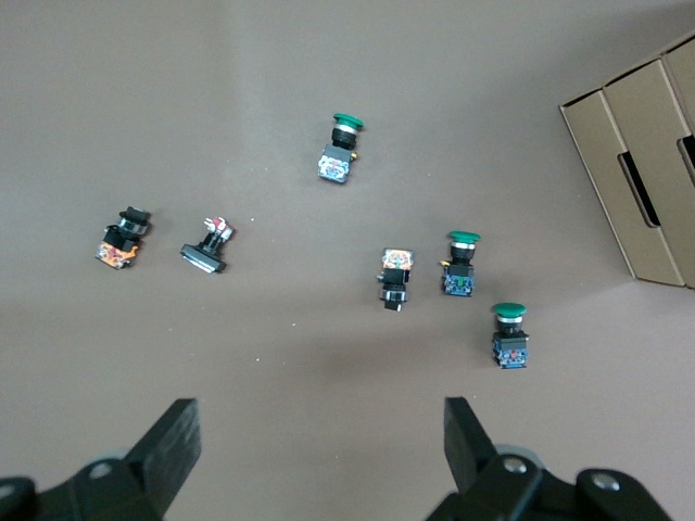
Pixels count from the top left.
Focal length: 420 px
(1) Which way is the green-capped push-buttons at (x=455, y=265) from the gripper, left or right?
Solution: Right
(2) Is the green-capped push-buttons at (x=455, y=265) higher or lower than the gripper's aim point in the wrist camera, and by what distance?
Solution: 16 mm up
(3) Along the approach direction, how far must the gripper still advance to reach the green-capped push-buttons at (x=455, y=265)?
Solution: 348 mm
